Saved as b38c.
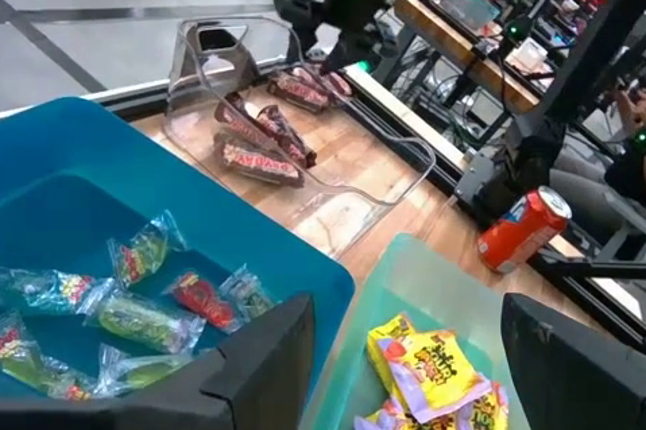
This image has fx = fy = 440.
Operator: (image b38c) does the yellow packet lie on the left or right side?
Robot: right
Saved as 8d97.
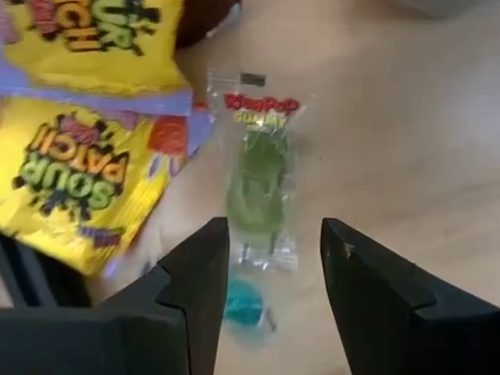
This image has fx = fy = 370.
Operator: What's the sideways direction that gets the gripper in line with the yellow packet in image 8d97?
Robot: left
